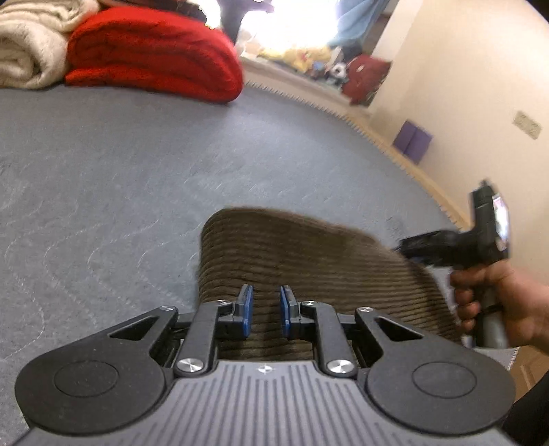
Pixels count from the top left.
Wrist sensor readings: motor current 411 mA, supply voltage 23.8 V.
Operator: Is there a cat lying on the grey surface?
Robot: No, there is no cat on it.
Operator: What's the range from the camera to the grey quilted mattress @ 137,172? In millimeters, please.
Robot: 340
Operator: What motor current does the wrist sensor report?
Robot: The motor current is 411 mA.
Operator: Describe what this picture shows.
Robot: A dark piece of fabric lies on a grey bed-like surface in front of a black gripper, with a hand holding a similar device at the right and rolled red and white textiles behind.
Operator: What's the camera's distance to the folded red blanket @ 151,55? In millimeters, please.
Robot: 531
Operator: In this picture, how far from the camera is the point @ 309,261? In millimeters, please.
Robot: 213
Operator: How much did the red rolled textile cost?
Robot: Can't tell from the photo.
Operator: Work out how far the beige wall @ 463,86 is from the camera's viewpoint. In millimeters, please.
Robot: 1044
